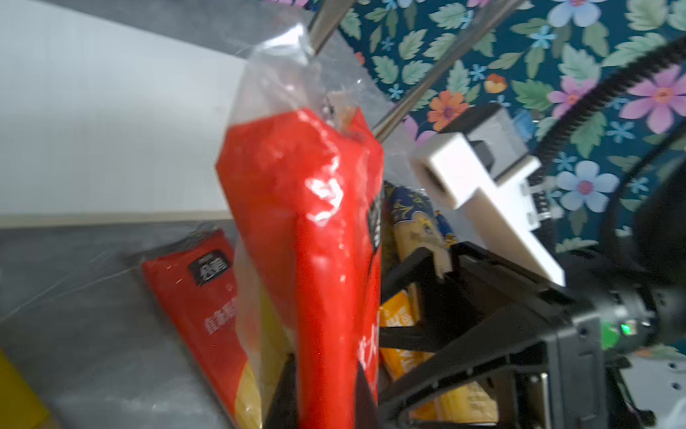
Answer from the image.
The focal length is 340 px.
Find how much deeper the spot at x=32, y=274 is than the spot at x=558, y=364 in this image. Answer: 9.6 cm
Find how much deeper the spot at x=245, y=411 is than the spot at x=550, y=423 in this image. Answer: 11.7 cm
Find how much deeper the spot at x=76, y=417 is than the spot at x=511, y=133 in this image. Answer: 6.0 cm
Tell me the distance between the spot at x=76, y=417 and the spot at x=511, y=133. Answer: 31.4 cm
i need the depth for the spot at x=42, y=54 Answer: 25.0 cm
